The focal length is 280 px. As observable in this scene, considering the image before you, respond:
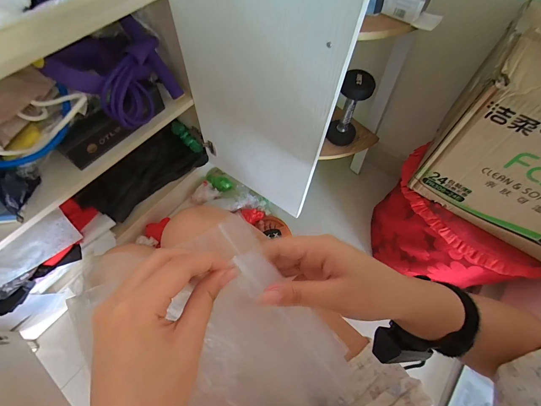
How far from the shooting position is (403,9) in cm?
56.8

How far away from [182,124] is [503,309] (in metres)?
0.886

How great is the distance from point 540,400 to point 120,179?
871 mm

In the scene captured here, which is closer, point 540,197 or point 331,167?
point 540,197

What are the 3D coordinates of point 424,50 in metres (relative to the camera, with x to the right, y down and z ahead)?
(0.440, -0.437, 0.794)

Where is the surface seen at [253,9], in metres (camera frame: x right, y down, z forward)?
(-0.026, -0.298, 0.427)

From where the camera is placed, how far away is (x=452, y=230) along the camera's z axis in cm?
60.6

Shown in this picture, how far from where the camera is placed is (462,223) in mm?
614

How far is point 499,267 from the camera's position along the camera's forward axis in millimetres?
578

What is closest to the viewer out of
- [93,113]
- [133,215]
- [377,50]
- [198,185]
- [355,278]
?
[355,278]

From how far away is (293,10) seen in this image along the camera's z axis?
39.2 cm

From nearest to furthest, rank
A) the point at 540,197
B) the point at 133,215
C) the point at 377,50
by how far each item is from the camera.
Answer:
the point at 540,197 < the point at 377,50 < the point at 133,215

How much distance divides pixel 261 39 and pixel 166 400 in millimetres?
491

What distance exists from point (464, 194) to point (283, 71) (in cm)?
43.9

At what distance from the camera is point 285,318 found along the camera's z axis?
25.2 cm

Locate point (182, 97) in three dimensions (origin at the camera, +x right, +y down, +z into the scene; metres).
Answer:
(-0.225, -0.272, 0.715)

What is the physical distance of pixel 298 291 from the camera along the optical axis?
0.702ft

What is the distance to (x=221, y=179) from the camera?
98.1 cm

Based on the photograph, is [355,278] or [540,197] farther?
[540,197]

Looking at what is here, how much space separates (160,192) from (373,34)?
2.356 ft

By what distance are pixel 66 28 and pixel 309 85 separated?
1.310 feet

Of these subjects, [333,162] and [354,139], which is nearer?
[354,139]

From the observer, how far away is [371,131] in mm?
895
